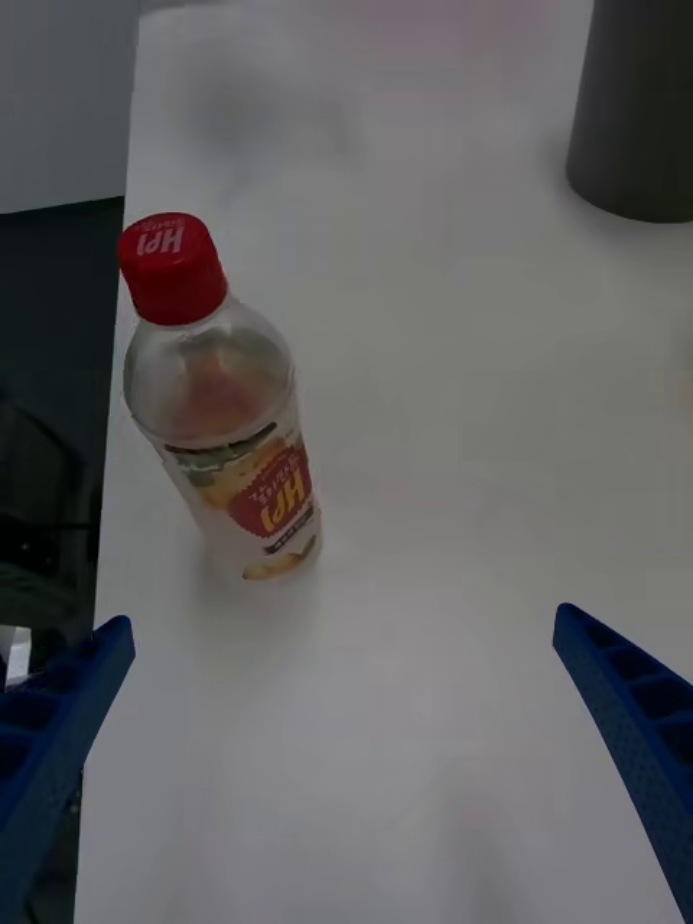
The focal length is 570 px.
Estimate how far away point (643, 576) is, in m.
0.322
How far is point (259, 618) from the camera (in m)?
0.311
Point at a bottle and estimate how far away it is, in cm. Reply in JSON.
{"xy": [217, 412], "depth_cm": 20.3}
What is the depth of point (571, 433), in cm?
37.9
